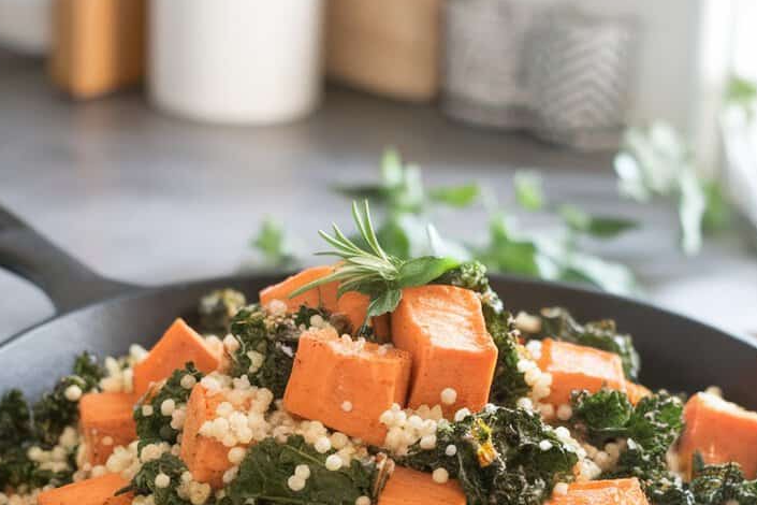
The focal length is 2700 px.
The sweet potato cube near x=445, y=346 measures 25 millimeters across.
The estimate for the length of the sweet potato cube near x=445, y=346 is 41 millimeters.
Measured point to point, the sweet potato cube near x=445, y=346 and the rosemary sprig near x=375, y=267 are 43 millimeters apart.
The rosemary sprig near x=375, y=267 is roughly 37 millimeters across.
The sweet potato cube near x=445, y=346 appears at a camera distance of 819 millimeters.
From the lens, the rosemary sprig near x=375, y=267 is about 846 millimeters away.
